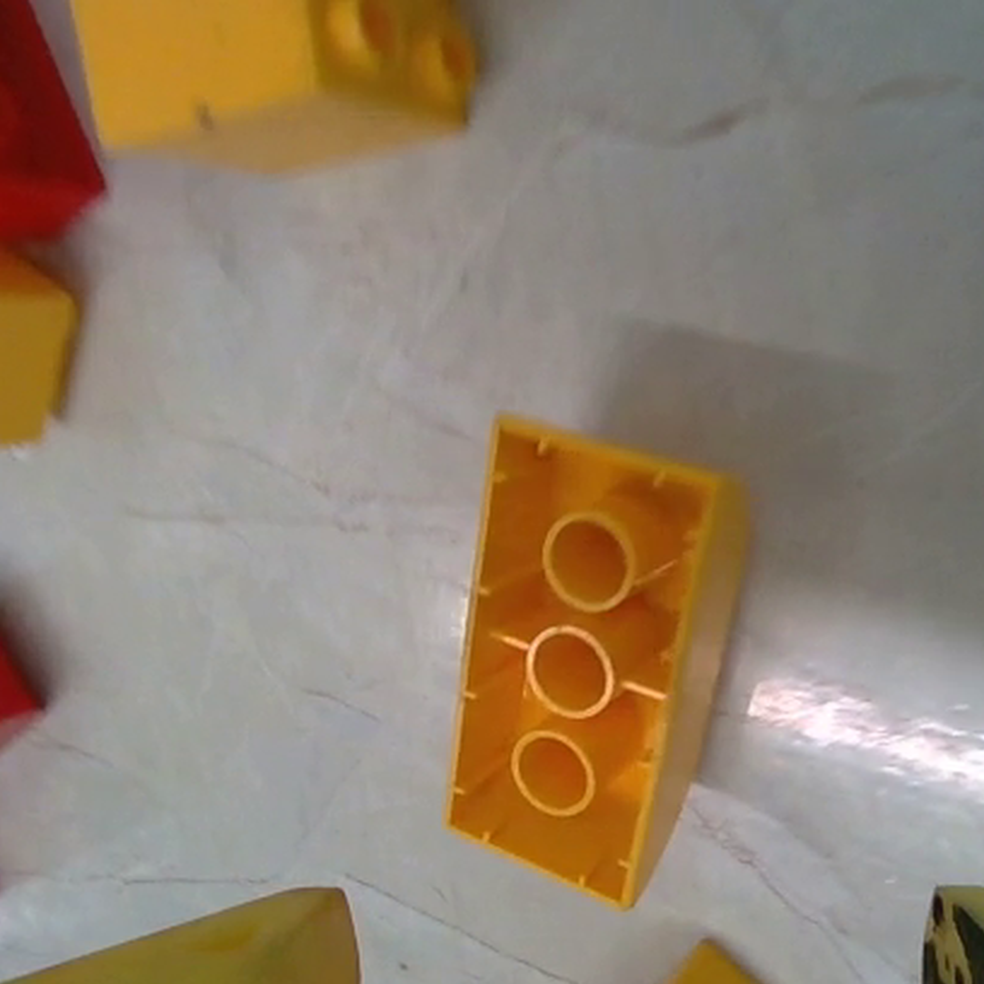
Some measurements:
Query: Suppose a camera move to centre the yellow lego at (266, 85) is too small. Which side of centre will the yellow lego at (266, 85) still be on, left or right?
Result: left
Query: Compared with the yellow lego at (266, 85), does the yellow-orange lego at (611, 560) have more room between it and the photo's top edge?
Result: yes
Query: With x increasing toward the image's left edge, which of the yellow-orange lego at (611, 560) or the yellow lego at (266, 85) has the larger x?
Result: the yellow lego
